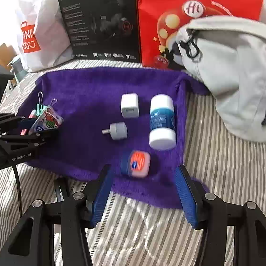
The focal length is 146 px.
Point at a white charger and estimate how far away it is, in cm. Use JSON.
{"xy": [130, 105], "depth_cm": 21.8}
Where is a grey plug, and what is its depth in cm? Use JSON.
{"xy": [117, 131], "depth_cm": 20.0}
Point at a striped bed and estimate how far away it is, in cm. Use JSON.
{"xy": [236, 171], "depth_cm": 18.3}
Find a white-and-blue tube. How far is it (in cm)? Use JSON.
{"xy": [161, 121], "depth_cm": 18.9}
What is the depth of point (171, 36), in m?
0.23
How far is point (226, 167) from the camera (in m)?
0.19
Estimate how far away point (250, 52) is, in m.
0.11
